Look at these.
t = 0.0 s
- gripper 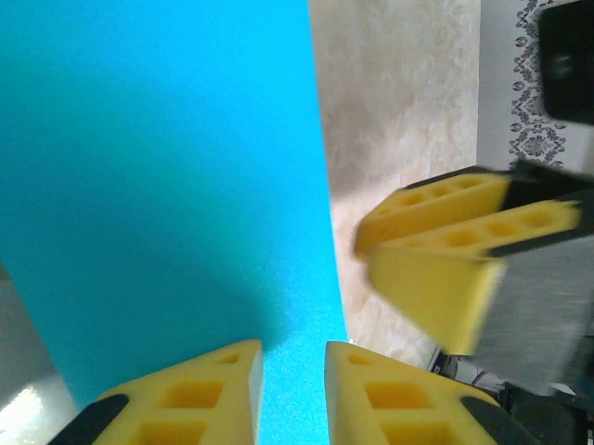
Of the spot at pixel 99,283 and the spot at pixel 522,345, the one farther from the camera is the spot at pixel 522,345.
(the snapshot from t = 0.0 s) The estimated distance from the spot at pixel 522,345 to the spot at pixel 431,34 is 0.30 m.
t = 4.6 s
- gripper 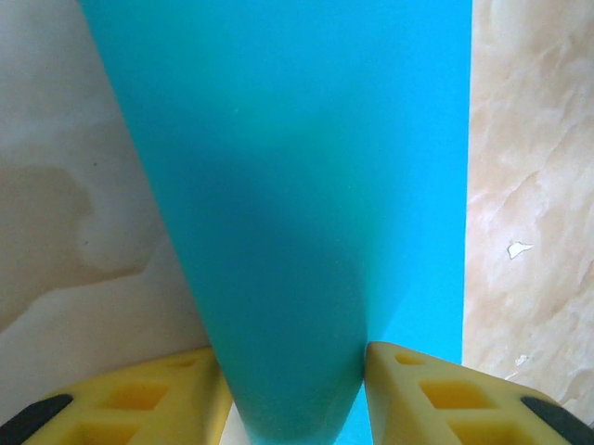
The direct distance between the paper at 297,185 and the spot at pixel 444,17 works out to 0.05 m.
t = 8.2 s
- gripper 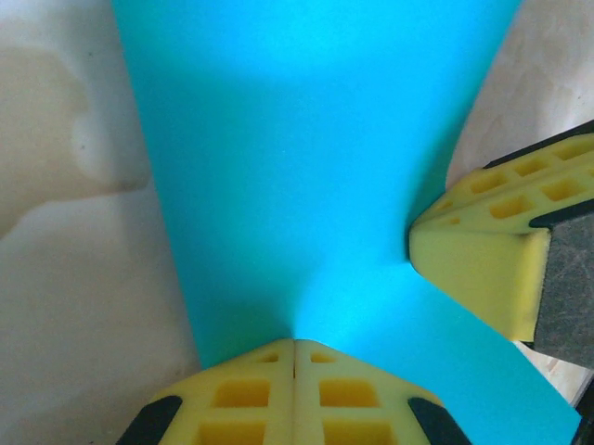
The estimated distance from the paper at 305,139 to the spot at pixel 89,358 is 0.06 m.
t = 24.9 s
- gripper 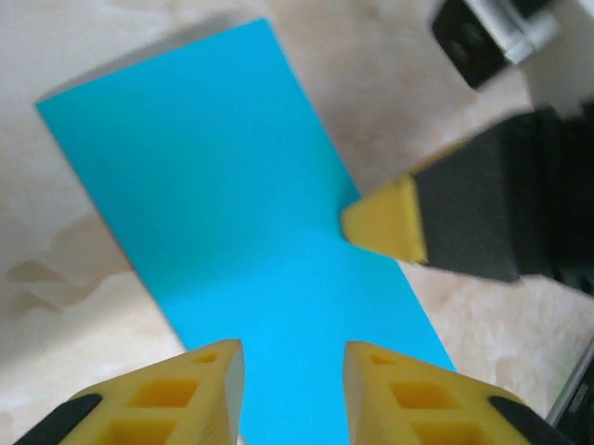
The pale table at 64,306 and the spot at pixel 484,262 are 0.15 m apart.
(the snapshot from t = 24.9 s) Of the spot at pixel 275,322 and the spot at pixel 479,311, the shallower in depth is the spot at pixel 275,322.
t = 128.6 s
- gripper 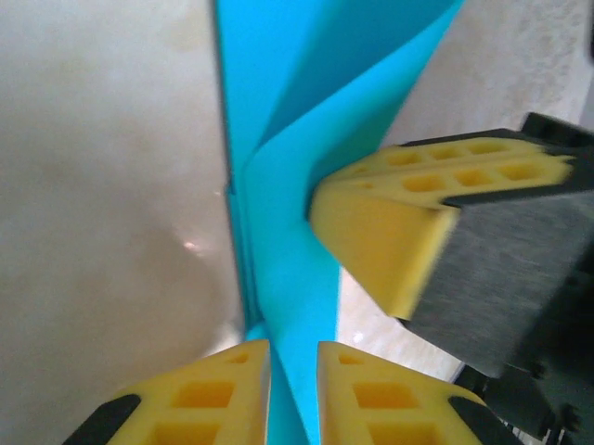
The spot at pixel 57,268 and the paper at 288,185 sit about 0.06 m from each other.
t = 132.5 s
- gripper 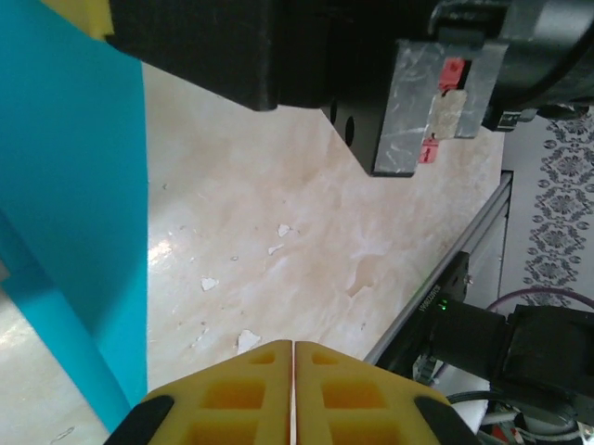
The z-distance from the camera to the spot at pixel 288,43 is 0.08 m.
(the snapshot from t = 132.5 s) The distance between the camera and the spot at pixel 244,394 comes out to 0.07 m.
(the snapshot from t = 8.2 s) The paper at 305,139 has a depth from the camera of 0.09 m.
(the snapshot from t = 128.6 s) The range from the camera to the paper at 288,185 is 0.10 m.
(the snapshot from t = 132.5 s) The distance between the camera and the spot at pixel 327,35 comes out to 0.08 m.
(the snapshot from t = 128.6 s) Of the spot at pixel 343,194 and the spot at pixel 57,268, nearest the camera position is the spot at pixel 57,268.
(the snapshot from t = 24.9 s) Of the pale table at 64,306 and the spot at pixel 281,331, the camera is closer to the pale table at 64,306.
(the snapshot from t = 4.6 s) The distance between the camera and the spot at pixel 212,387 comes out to 0.08 m.
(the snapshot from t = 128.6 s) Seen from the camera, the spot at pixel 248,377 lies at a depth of 0.07 m.
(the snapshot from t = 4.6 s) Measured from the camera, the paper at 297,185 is 0.08 m away.
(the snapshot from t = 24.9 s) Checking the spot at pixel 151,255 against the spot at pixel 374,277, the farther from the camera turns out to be the spot at pixel 374,277.
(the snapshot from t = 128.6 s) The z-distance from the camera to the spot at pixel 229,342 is 0.10 m.
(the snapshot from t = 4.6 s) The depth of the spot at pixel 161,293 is 0.08 m.
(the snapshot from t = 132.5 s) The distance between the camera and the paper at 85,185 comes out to 0.11 m.
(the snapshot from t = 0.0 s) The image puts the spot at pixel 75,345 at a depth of 0.07 m.
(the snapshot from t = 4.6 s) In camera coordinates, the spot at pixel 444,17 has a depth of 0.09 m.
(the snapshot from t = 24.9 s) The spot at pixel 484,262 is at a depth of 0.13 m.
